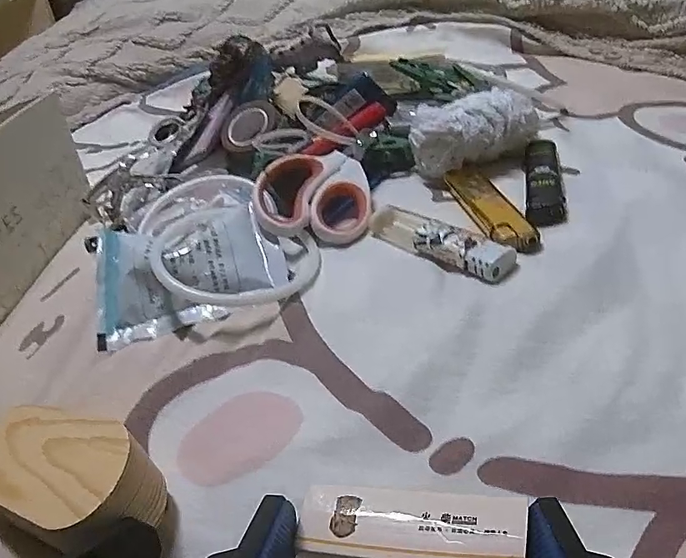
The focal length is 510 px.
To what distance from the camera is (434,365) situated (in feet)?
0.57

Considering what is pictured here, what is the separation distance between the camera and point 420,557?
9.9 cm

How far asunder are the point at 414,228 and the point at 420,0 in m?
0.39

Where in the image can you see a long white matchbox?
(413, 538)

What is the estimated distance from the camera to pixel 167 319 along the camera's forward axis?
0.23 meters

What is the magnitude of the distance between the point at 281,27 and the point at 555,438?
1.990 ft

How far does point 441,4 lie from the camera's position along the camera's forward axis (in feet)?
1.58

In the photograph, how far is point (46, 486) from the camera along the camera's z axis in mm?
128

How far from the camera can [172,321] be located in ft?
0.75

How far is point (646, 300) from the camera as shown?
0.562 ft

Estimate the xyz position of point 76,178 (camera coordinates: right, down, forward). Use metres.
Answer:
(-0.215, -0.089, 0.374)

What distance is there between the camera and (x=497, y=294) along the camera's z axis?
0.636 feet

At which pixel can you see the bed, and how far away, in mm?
(657, 321), 161 mm

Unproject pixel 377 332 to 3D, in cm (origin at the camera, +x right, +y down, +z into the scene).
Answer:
(1.3, 2.0, 19.3)

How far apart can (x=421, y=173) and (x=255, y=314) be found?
12.7 centimetres

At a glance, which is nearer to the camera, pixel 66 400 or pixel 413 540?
pixel 413 540

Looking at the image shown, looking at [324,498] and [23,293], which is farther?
[23,293]

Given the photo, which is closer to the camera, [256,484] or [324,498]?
[324,498]

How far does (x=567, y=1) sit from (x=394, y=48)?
16.8 cm
